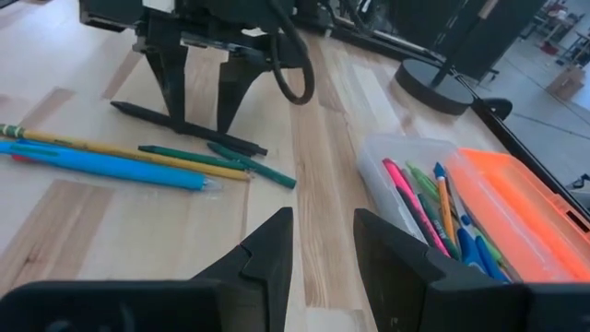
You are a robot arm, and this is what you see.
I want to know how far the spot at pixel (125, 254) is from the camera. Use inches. About 7.3in
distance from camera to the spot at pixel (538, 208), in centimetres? About 38.3cm
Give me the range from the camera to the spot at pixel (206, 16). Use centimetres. About 24.4cm
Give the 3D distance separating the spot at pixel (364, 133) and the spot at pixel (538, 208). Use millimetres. About 243mm
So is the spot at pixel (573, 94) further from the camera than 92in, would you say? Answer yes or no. Yes
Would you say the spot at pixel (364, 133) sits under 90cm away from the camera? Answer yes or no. Yes
